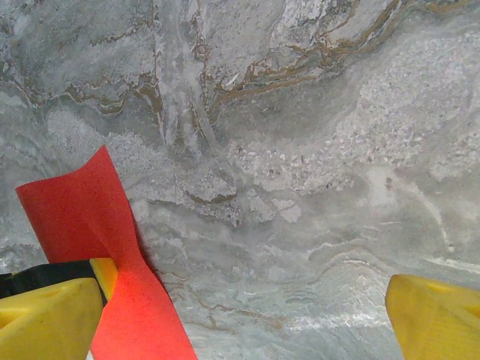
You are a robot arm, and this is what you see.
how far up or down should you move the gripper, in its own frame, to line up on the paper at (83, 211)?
Down by 6.9 centimetres.

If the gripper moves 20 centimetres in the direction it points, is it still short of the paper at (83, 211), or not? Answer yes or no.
No.

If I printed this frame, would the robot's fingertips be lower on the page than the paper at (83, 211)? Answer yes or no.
Yes.

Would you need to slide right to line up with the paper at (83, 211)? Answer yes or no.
No.

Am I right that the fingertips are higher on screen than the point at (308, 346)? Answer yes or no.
Yes.

